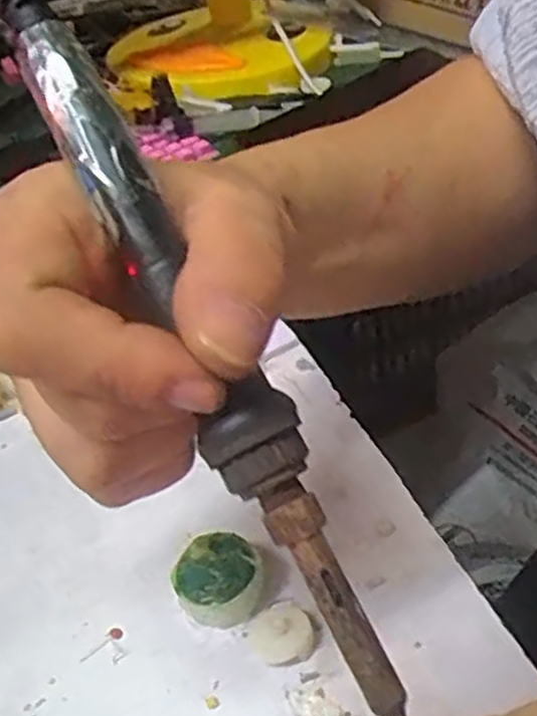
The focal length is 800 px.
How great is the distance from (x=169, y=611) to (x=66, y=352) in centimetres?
17.1

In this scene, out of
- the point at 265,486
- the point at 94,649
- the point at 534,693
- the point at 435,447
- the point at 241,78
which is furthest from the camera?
the point at 435,447

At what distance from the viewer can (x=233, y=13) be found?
723 mm

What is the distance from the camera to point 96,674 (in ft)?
0.94

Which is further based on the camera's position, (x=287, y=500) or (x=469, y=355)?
(x=469, y=355)

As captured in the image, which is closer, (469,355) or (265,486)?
(265,486)

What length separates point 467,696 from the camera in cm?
25.8

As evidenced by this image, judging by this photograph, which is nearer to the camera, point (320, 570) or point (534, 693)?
point (320, 570)

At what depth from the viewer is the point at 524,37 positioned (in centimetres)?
30.2

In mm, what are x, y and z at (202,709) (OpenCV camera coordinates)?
(-23, 121, 268)

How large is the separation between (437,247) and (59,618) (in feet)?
0.69

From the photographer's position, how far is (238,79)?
0.65m

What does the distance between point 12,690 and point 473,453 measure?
2.001 feet

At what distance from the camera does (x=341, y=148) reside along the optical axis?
11.78 inches

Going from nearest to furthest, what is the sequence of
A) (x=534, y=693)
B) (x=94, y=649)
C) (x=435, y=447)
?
(x=534, y=693), (x=94, y=649), (x=435, y=447)

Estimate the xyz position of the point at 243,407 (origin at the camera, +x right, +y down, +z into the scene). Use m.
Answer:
(-0.005, 0.010, 0.169)

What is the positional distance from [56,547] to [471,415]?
58.0 cm

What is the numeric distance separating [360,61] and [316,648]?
1.776 feet

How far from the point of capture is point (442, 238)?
0.33 metres

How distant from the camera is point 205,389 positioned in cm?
16.2

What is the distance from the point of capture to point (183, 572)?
0.30 meters

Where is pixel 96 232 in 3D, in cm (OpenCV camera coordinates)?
(-3.9, -2.8, 18.4)

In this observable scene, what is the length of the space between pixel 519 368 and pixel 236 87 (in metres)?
0.40
